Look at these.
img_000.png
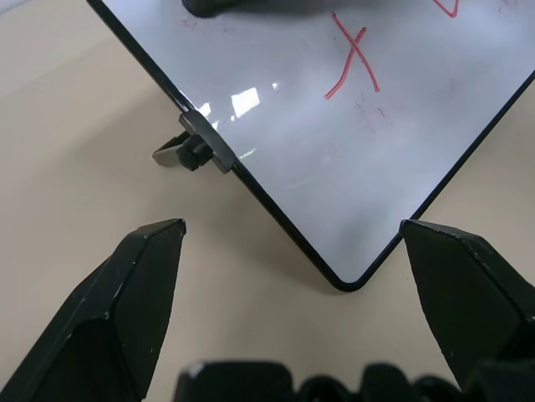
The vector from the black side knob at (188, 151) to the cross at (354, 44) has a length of 10.9 cm.
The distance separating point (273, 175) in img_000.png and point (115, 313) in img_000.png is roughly 11.0 cm.
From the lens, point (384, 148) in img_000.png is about 18.2 cm away.
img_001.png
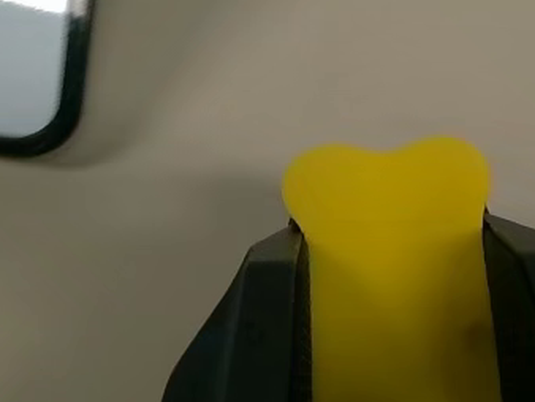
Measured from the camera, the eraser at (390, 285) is 8.7 cm away.
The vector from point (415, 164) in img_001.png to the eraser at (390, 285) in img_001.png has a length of 2.0 cm.
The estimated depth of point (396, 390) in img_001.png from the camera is 8.3 cm.
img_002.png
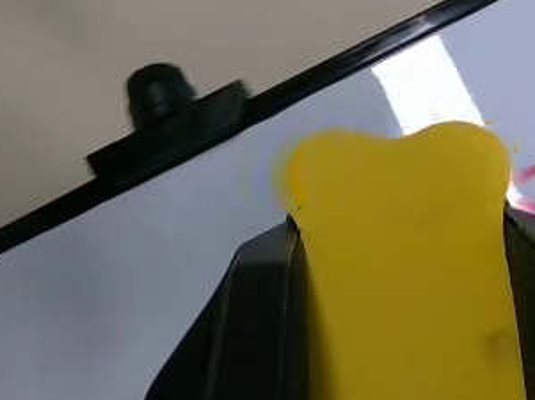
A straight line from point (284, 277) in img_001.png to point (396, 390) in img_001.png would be 2.3 cm long.
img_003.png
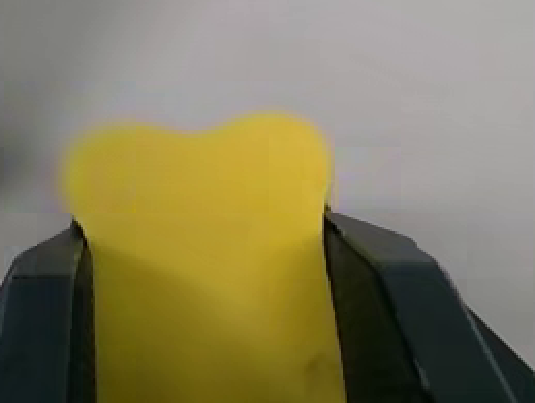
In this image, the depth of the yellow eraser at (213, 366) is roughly 8.9 cm.
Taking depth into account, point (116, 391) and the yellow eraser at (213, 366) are 1.1 cm apart.
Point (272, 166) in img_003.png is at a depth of 9.6 cm.
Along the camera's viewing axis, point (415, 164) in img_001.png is 9.5 cm out.
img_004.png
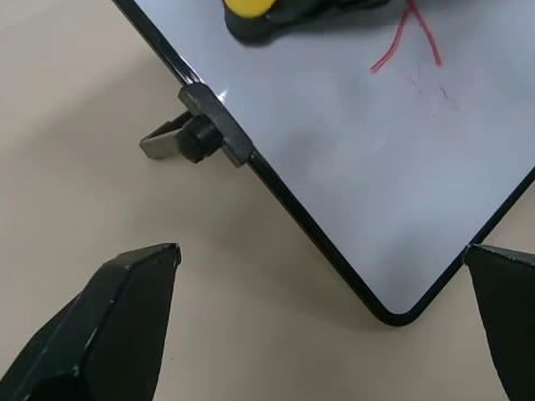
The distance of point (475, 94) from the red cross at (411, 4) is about 4.7 cm.
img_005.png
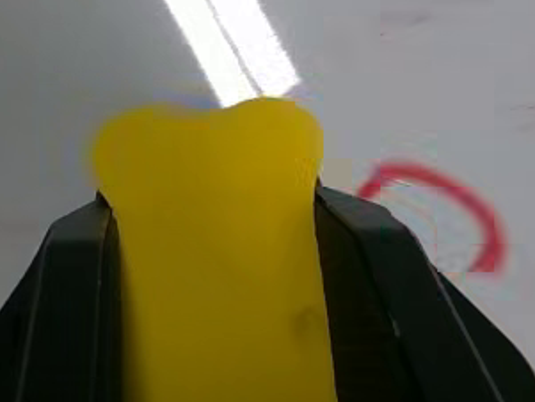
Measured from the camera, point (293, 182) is 9.5 cm away.
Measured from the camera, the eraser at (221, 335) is 8.7 cm away.
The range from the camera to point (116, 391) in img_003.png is 8.6 cm.
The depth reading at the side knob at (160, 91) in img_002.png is 13.3 cm.
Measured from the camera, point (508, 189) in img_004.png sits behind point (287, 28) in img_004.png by 2.6 cm.
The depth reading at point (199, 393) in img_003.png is 8.8 cm.
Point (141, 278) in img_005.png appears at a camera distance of 8.8 cm.
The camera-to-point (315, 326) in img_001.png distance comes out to 8.6 cm.
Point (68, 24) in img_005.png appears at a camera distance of 12.2 cm.
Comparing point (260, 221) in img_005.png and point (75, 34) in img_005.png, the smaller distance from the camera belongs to point (260, 221) in img_005.png.
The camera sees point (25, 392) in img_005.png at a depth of 6.2 cm.
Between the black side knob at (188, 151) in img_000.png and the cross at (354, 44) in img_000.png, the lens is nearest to the black side knob.
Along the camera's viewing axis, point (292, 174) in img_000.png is 16.4 cm out.
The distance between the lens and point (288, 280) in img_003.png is 9.3 cm.
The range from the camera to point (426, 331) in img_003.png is 7.3 cm.
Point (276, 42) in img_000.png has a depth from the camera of 16.3 cm.
